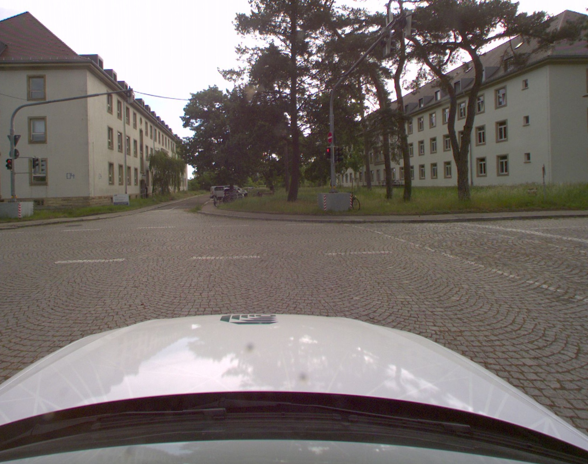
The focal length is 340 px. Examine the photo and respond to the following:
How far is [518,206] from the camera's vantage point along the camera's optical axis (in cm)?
1807

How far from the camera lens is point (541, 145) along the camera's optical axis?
3389 cm

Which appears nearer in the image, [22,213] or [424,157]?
[22,213]

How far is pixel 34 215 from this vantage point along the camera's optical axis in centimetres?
1770

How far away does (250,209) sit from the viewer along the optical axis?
67.4 feet

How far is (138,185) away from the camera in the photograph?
4027 cm

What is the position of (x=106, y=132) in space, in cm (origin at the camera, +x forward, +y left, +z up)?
(2909, 1782, 915)

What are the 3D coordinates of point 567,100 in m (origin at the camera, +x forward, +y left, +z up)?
(32.54, -23.60, 11.56)

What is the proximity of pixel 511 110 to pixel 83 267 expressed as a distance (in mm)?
41550

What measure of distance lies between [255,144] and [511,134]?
2928cm

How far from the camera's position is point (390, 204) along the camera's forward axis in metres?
20.3

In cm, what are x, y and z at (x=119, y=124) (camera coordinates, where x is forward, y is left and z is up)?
(3274, 1862, 1117)

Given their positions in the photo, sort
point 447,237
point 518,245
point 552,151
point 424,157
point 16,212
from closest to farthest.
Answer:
point 518,245
point 447,237
point 16,212
point 552,151
point 424,157

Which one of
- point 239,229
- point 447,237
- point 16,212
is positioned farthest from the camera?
point 16,212

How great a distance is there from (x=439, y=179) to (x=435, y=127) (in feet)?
23.4

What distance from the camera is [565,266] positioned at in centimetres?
710

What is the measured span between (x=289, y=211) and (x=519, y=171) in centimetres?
2883

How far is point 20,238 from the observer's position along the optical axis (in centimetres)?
1024

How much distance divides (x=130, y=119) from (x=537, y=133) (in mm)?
41578

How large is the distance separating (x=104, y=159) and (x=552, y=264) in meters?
31.8

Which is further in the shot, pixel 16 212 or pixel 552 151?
pixel 552 151

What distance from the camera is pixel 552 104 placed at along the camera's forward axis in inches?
1274

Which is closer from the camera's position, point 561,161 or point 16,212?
point 16,212
